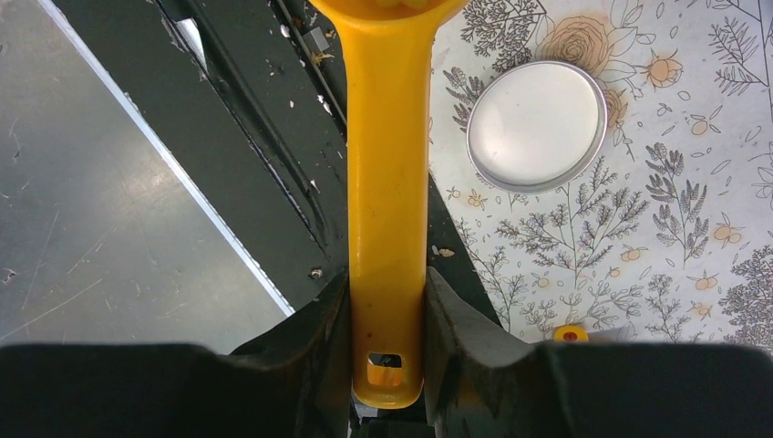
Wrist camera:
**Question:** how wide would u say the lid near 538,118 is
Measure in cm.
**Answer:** 8.5 centimetres.

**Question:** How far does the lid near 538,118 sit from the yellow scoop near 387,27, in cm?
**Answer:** 18.2 centimetres.

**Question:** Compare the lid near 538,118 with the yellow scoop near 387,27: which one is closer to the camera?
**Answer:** The yellow scoop.

